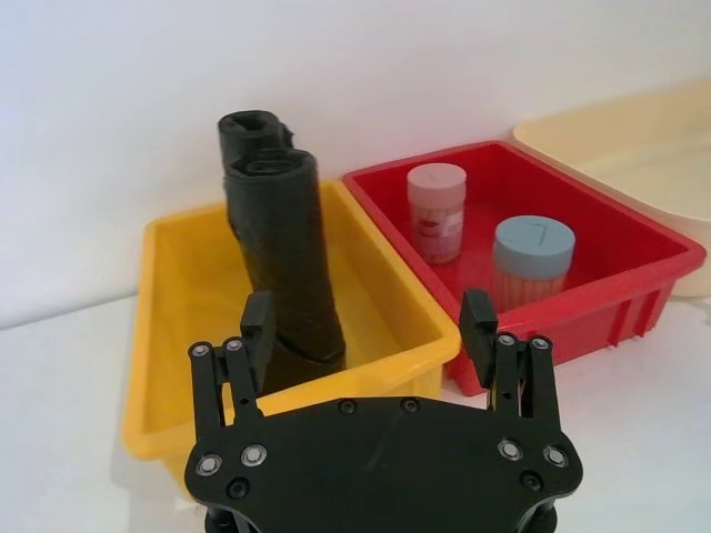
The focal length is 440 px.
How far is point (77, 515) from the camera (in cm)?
25.7
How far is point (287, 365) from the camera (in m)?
0.285
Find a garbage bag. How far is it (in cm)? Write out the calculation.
Pixel: (283, 255)
Endpoints: (242, 254), (325, 241)
Size in pixels = sqrt((325 - 242)^2 + (254 - 241)^2) = 84 px
True size: about 4.7 cm
Depth = focal length * true size / size in pixels = 440 * 4.7 / 84 = 24.6 cm
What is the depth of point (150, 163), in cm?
36.1
